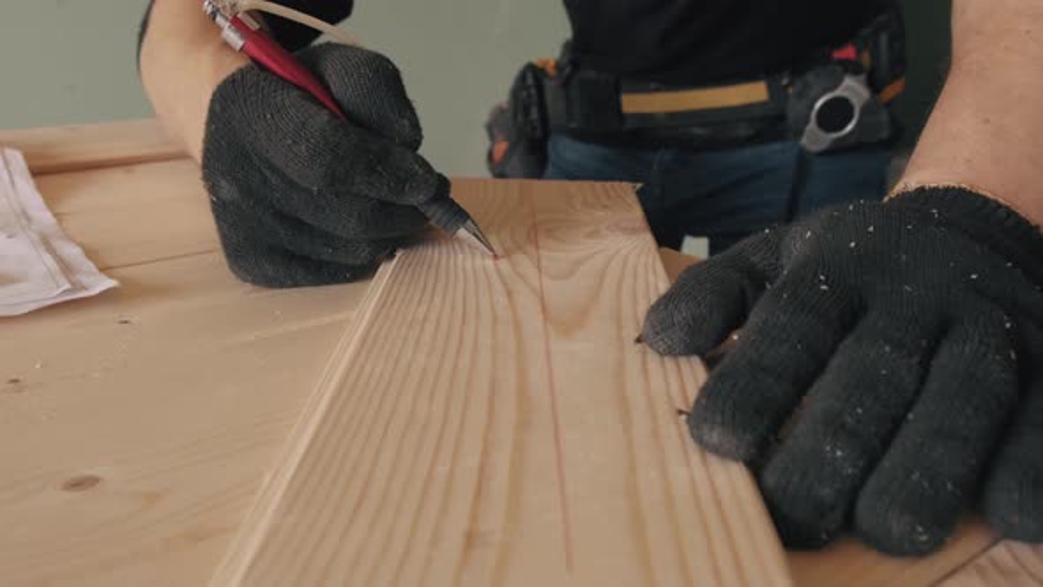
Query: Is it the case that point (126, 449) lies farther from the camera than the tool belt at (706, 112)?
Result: no
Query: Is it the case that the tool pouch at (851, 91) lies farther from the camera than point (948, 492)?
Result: yes
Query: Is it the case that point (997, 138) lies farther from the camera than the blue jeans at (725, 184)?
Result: no
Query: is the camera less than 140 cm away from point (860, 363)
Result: yes
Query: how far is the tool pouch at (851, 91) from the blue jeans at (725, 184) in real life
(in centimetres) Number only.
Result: 15.0
